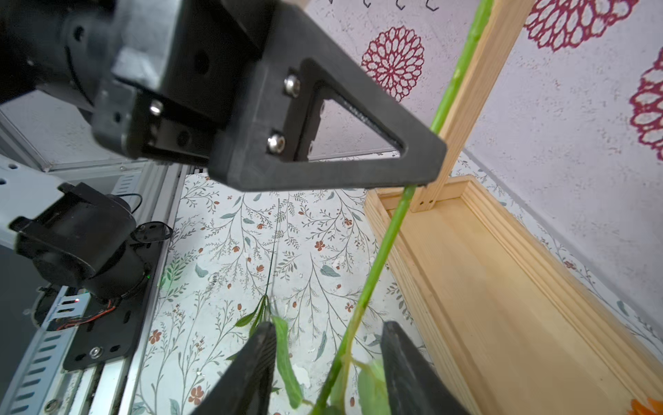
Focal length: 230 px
How far away from the viewer does the surface at (399, 21) sit?
The camera is 49.2 cm from the surface at (399, 21).

Can you tell how far the surface at (320, 347) is from the camera?
31.0 cm.

What's the camera's distance to the surface at (540, 23)?
Approximately 47.3 cm.

Length of the straight line joining the surface at (540, 23) and the surface at (576, 225)?
I'd say 38.8 cm.

The surface at (546, 235) closer than 71 cm to the lens? Write 1 for yes and 0 for no.
1

What's the depth of the surface at (553, 290) in this frame?
It's about 36.3 cm away.

How far from the camera would you say the surface at (397, 255) is?
36.1 cm or so.

